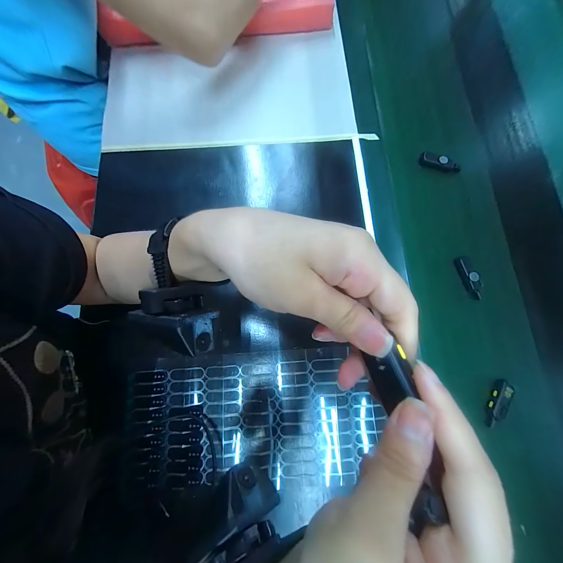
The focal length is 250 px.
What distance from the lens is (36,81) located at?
0.392 m

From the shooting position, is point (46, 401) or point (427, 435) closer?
point (427, 435)

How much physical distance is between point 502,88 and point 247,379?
1256 mm

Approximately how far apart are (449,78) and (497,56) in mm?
140

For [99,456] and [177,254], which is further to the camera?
[99,456]

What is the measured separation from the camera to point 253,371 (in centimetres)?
29.3

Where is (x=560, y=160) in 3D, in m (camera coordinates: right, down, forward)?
(1.080, -0.470, 0.979)

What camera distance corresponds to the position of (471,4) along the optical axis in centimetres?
70.2

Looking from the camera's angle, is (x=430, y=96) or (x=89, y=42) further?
(x=430, y=96)

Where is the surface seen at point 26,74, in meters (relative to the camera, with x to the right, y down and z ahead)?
(-0.384, -0.311, 0.380)

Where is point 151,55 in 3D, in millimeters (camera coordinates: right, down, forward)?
(-209, -363, 405)

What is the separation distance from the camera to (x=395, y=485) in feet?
0.291

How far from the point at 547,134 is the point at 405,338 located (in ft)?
4.526

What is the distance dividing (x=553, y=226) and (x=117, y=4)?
161.9 cm

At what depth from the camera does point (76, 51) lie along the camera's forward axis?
373mm

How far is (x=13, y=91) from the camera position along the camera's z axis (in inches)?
15.68

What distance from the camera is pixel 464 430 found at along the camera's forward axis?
90mm

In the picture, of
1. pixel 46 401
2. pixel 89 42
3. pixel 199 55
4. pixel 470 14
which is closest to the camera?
pixel 46 401

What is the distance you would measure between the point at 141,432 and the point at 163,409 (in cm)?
3.0

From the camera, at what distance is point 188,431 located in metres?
0.274

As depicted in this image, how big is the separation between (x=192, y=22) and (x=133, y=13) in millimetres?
66

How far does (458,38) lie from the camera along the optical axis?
79.1cm

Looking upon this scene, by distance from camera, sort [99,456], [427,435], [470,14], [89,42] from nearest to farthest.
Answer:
[427,435] < [99,456] < [89,42] < [470,14]
